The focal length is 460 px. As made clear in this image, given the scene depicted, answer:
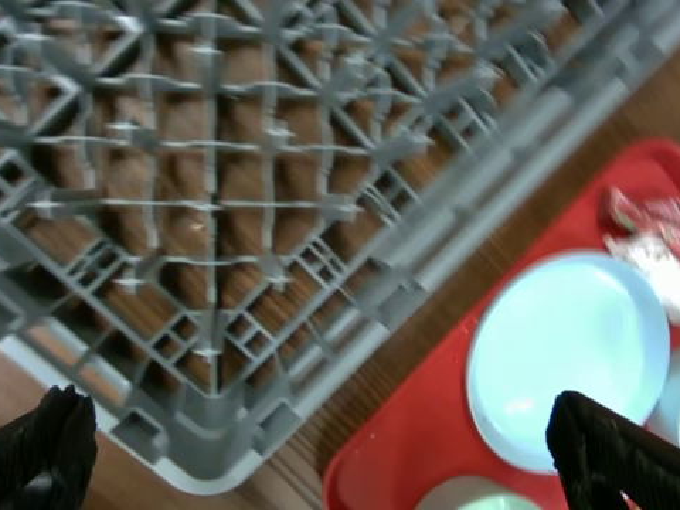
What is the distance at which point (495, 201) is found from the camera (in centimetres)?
25.4

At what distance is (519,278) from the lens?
369mm

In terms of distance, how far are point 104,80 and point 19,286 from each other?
0.436 feet

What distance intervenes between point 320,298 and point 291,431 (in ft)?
0.349

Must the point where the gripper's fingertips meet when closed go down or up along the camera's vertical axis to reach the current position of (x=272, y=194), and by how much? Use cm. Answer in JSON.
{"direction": "up", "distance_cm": 7.5}

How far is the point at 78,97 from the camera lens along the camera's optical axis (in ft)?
0.901

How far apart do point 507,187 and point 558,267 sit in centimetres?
15.3

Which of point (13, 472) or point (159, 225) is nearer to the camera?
point (13, 472)

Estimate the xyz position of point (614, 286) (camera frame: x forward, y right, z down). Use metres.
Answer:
(0.379, 0.222, 0.026)

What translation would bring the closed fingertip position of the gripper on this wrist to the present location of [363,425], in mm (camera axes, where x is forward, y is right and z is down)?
(265, 23, 100)

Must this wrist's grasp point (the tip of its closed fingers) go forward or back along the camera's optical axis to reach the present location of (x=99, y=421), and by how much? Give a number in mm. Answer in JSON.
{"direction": "forward", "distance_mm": 126}

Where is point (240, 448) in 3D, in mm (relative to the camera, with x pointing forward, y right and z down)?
(253, -56, 108)

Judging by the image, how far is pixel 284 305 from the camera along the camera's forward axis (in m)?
0.329

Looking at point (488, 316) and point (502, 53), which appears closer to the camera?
point (502, 53)

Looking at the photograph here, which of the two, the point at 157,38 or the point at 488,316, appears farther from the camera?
the point at 488,316

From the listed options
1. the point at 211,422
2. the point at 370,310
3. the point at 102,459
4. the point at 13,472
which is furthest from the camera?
the point at 102,459

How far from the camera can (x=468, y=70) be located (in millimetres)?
335

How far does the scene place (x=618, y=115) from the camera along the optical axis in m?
0.378

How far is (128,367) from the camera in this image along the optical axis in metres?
0.278

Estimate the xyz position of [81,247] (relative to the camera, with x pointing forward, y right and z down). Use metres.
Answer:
(0.289, -0.167, -0.005)

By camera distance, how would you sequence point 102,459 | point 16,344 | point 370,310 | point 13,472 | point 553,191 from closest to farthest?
point 13,472, point 16,344, point 370,310, point 102,459, point 553,191

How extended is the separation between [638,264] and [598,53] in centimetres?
16.6

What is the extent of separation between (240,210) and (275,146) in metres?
0.050

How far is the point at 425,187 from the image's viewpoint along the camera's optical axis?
33.7 cm

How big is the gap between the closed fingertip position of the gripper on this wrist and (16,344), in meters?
0.183

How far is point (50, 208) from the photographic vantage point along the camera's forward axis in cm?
26.6

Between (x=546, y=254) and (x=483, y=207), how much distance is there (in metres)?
0.147
